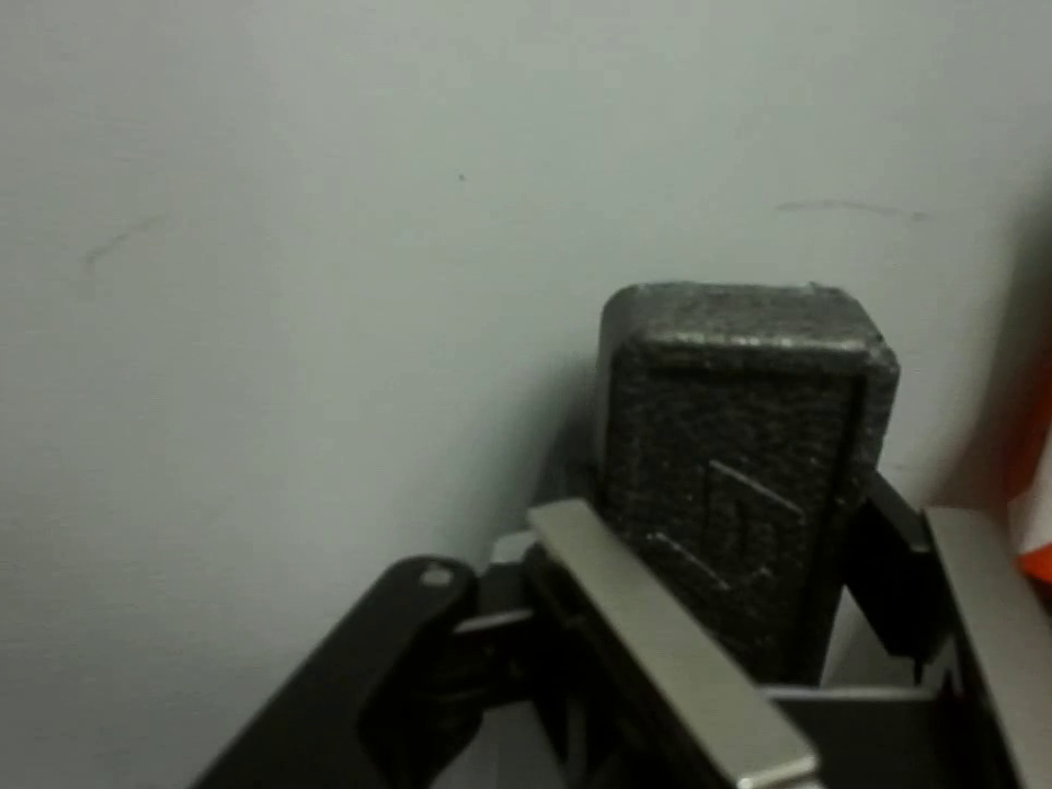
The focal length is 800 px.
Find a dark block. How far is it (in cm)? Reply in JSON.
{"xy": [746, 370], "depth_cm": 13.7}
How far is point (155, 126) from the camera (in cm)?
15.6
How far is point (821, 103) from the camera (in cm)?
15.3
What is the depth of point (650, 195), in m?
0.16
